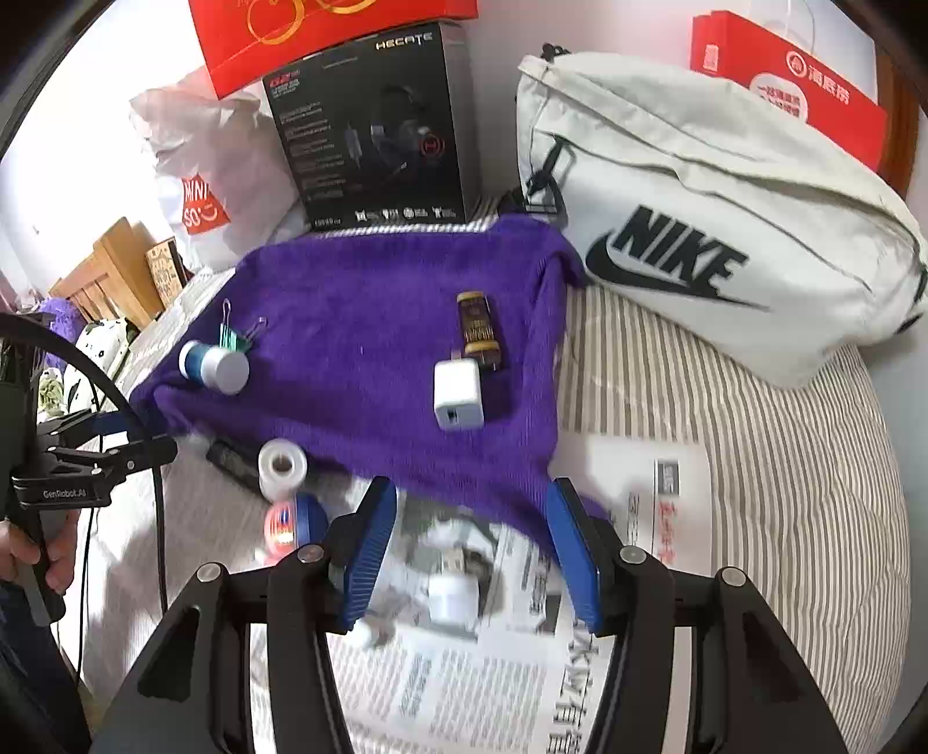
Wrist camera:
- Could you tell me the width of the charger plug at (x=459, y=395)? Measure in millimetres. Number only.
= 26
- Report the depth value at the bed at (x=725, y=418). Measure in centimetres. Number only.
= 19.7
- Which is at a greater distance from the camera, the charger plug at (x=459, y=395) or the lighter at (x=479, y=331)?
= lighter
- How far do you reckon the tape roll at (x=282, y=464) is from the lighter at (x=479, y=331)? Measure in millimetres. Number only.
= 153
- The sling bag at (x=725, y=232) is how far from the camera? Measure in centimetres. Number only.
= 16.3
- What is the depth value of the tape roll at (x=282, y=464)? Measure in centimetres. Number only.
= 17.7
